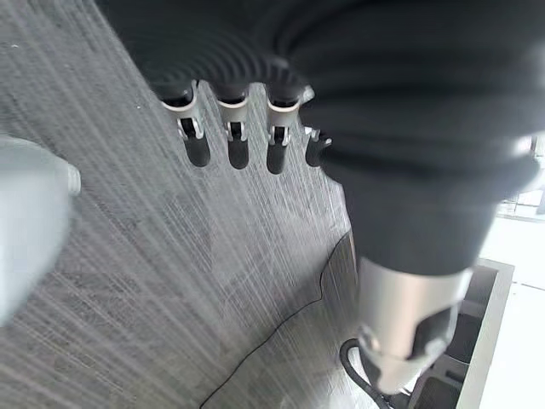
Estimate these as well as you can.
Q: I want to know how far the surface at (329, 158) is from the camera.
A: 6.3 cm
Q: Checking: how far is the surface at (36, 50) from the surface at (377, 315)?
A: 72.3 cm
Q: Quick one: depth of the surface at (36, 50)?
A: 49.0 cm
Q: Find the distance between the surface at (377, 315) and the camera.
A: 7.0 cm
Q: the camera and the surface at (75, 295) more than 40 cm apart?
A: yes
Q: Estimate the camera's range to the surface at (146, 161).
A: 67.4 cm
